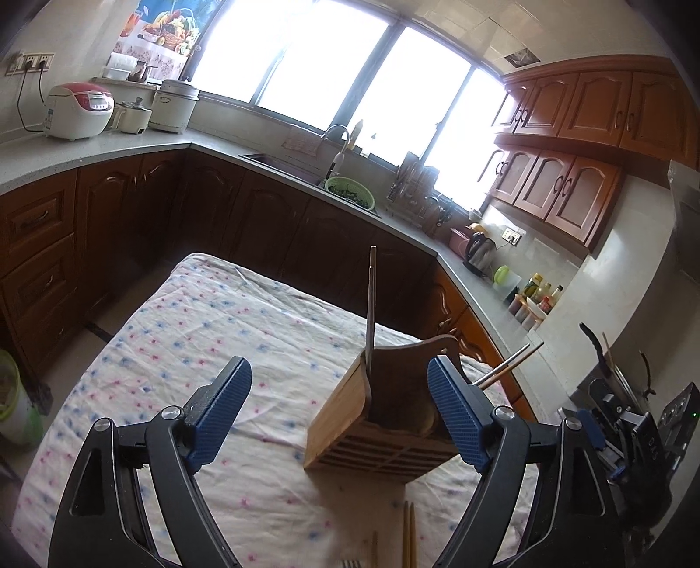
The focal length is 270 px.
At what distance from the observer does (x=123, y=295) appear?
1.05 meters

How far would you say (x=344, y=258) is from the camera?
54.30 inches

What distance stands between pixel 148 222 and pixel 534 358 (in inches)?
69.67

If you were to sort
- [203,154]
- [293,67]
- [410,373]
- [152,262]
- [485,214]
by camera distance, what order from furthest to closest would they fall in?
[485,214]
[293,67]
[152,262]
[203,154]
[410,373]

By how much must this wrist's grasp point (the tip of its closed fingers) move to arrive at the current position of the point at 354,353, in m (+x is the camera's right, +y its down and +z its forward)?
(0.030, 0.079, 0.319)

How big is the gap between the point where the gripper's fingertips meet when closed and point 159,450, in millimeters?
93

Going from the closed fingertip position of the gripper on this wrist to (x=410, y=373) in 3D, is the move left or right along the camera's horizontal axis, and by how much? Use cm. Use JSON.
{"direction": "right", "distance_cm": 7.2}

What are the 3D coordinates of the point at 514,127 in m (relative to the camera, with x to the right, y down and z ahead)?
(1.091, -0.975, 1.172)

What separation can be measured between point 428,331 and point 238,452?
1066 mm

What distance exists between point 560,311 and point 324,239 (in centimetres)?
114.4

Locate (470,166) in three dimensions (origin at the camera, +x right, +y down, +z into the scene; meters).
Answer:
(1.048, -0.941, 1.773)

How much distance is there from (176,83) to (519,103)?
206.6 centimetres

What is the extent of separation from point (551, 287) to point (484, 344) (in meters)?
0.70

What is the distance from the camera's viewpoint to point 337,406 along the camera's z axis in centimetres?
24.0

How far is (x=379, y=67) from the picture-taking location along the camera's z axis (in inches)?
58.03

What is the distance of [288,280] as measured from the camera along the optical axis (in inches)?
57.36

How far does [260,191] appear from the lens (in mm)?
1222

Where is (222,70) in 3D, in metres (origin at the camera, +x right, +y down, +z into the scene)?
(-0.879, -1.674, 1.441)

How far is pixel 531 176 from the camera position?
1.12 meters

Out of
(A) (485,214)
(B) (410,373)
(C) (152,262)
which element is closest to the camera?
(B) (410,373)

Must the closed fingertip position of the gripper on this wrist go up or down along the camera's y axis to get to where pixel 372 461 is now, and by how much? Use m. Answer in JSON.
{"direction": "down", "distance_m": 0.141}

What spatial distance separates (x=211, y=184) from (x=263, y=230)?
0.37m

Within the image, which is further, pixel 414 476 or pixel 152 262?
pixel 152 262

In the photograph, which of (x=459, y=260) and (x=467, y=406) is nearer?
(x=467, y=406)

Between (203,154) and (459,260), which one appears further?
(459,260)

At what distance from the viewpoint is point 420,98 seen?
1.58m

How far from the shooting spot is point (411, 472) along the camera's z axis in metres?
0.25
